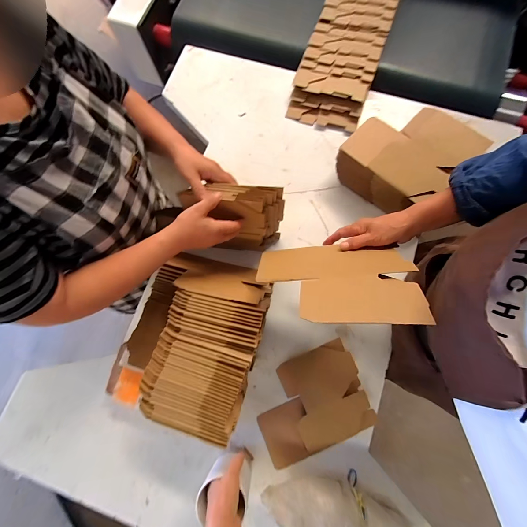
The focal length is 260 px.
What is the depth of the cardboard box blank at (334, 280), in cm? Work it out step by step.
Opposite edges: (257, 281), (417, 283)
Physical size ≈ 25.5 cm
Apparent size = √((417 − 257)² + (283 − 281)²) = 160 px
Distance = focal length × physical size ÷ apparent size = 260 × 25.5 ÷ 160 = 41.4 cm
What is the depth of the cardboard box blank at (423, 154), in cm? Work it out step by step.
Opposite edges: (358, 196), (450, 115)
Physical size ≈ 29.7 cm
Apparent size = √((450 − 358)² + (196 − 115)²) = 123 px
Distance = focal length × physical size ÷ apparent size = 260 × 29.7 ÷ 123 = 62.8 cm
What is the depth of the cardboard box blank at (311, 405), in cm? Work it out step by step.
Opposite edges: (259, 426), (360, 381)
Physical size ≈ 24.2 cm
Apparent size = √((360 − 259)² + (426 − 381)²) = 111 px
Distance = focal length × physical size ÷ apparent size = 260 × 24.2 ÷ 111 = 56.7 cm
